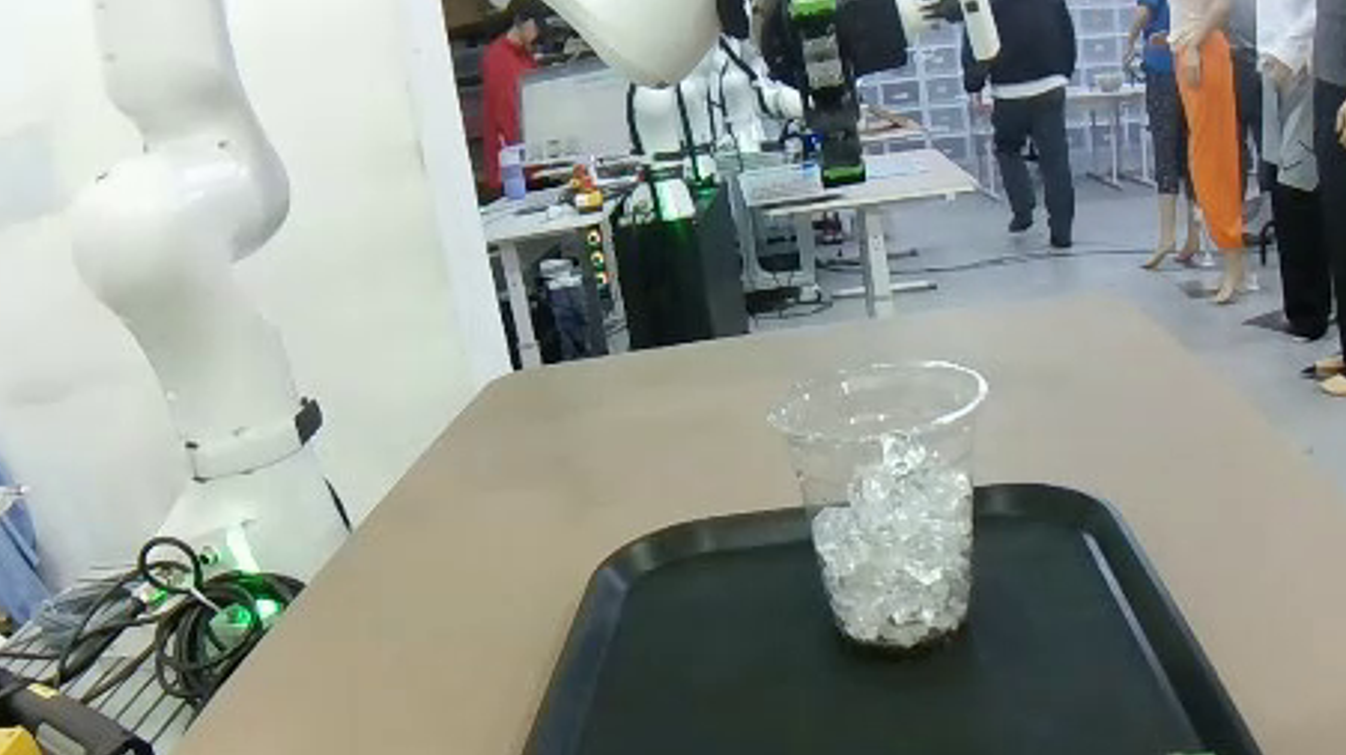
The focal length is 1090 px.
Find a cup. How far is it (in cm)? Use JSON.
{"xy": [878, 434], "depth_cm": 40.7}
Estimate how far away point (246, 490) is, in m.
0.803
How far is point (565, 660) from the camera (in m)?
0.455
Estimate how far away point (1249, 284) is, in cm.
411.0
